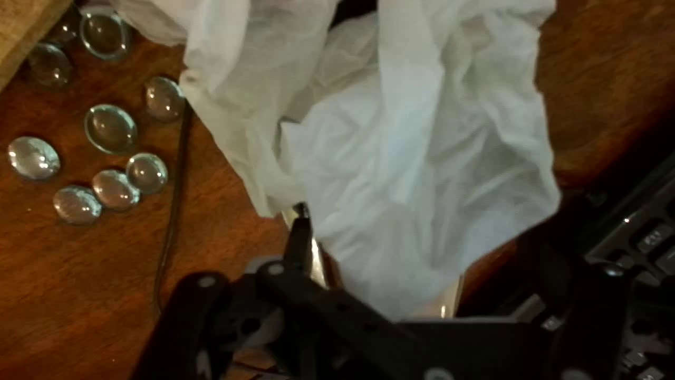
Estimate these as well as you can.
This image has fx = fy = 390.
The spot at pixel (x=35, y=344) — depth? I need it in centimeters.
21.5 centimeters

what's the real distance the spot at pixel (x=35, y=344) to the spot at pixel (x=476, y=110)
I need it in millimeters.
256 millimeters

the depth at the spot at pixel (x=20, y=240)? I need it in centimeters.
18.8 centimeters

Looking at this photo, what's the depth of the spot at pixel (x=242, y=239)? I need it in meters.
0.188 meters

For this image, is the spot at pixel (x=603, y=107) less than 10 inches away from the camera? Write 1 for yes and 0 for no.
1

